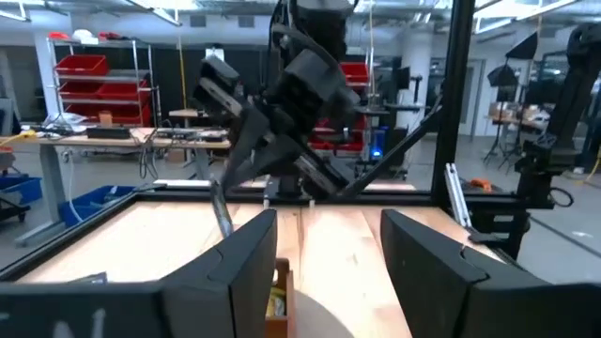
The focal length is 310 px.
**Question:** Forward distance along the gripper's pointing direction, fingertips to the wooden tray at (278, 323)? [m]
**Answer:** 0.120

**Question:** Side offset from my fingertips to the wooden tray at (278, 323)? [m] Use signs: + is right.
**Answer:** -0.033

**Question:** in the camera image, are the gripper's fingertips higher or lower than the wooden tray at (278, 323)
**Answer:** higher

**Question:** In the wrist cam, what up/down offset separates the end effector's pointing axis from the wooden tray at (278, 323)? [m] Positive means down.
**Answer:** 0.173

